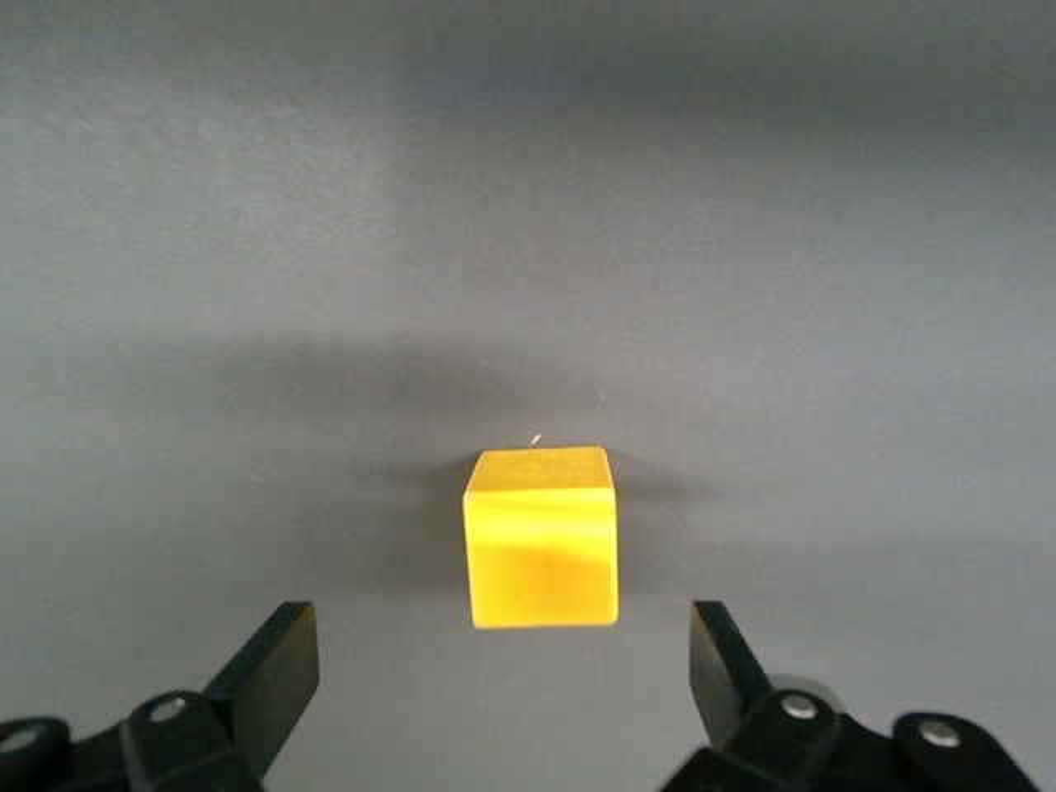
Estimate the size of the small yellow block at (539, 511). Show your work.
Actual size ≈ 6.6 cm
Edge pixels: (538, 448), (543, 626)
Apparent size = √((543 − 538)² + (626 − 448)²) = 178 px
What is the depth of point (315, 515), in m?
0.266
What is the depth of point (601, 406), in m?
0.253
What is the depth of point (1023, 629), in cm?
26.9
